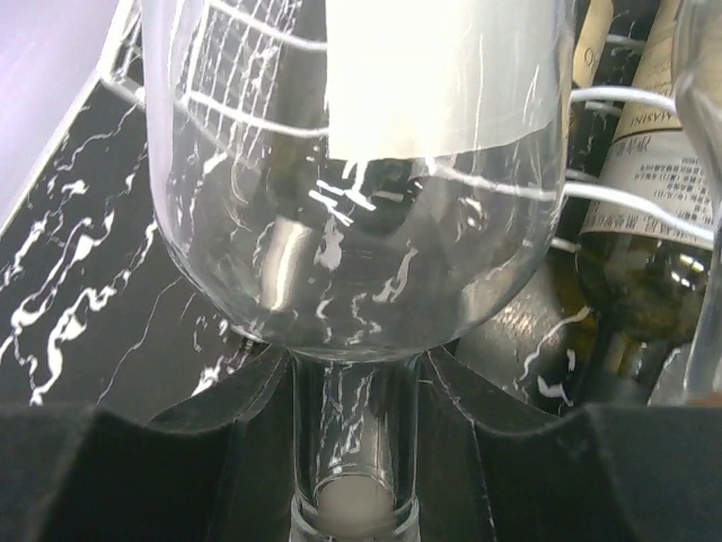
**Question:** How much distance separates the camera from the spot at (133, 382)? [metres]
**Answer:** 0.314 m

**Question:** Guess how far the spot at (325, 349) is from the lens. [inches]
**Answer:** 3.7 in

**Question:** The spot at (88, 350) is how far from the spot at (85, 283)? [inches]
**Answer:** 2.0 in

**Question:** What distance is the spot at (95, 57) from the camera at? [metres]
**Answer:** 0.357 m

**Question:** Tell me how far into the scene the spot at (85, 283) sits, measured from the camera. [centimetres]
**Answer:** 33.1 cm

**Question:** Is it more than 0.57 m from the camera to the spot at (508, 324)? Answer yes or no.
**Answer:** no

